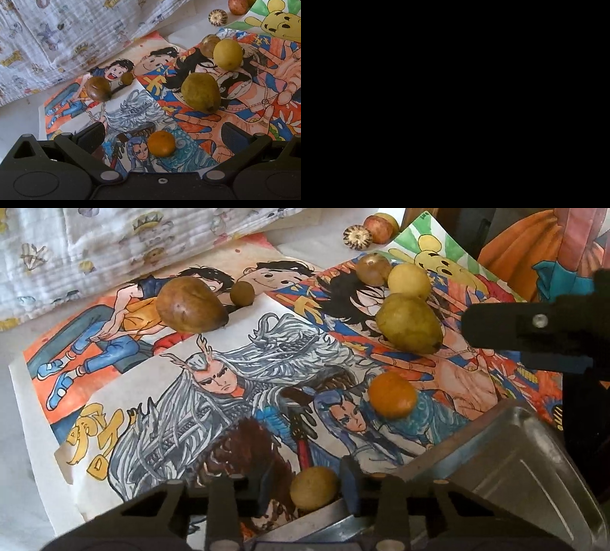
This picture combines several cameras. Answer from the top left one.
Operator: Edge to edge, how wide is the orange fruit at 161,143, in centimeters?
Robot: The orange fruit at 161,143 is approximately 3.7 centimeters in width.
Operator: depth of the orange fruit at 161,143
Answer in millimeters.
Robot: Seen from the camera, the orange fruit at 161,143 lies at a depth of 221 millimeters.
